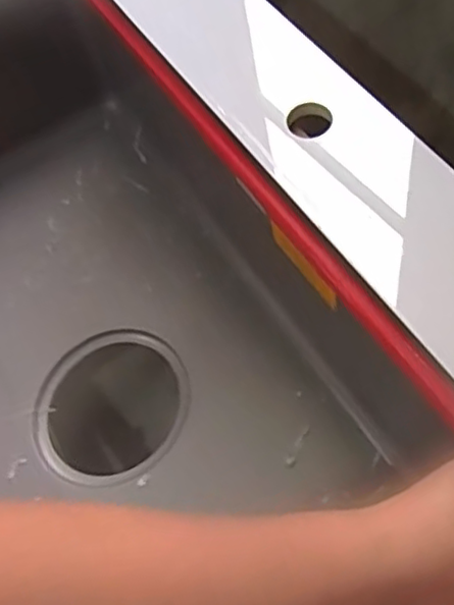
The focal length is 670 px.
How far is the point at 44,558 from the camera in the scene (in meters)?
0.28

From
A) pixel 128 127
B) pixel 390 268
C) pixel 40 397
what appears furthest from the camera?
pixel 390 268

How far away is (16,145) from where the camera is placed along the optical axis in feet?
2.57

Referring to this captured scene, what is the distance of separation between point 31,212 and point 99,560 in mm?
557

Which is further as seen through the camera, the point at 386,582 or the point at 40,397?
the point at 40,397

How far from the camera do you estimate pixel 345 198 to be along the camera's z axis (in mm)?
2190

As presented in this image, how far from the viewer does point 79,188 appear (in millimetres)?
778

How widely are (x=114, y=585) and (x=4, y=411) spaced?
435 mm

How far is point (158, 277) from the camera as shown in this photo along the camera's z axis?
0.71 meters

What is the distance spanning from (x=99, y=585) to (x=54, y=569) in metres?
0.02

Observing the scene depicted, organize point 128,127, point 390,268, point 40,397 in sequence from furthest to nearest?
point 390,268 > point 128,127 > point 40,397

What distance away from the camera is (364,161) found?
6.877 ft

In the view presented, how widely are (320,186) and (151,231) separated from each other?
5.111 ft

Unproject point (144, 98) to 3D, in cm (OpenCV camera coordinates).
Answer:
(-10.0, -25.3, 80.7)

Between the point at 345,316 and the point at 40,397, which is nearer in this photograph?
the point at 40,397

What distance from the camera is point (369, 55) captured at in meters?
0.89

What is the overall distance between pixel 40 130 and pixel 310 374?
0.42 m

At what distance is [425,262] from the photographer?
208.0 cm

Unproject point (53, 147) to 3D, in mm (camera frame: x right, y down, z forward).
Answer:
(-200, -187, 797)

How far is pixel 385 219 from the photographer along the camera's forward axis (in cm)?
213.6

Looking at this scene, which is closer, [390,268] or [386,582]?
[386,582]

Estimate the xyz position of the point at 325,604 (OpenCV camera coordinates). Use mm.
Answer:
(42, 118, 296)

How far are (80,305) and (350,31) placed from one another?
0.53 m
